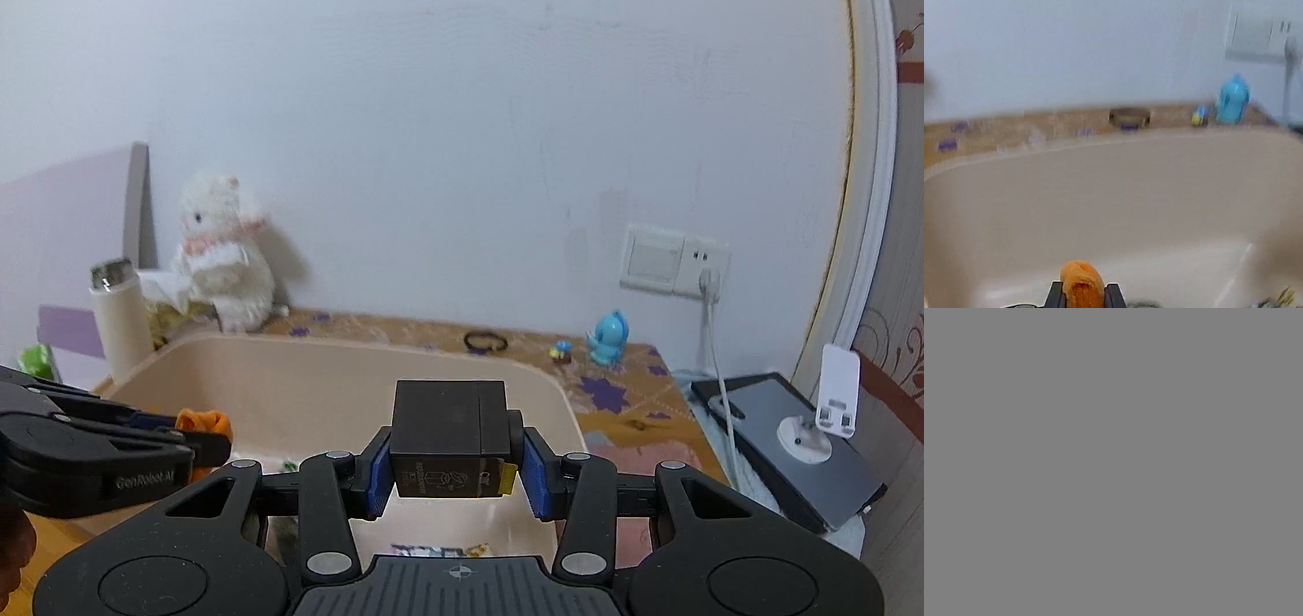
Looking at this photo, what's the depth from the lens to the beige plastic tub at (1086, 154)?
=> about 25.0 centimeters
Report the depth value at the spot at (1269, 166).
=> about 29.6 centimeters
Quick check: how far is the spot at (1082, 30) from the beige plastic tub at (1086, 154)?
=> about 33.5 centimeters
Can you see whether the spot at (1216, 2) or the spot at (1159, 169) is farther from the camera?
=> the spot at (1216, 2)
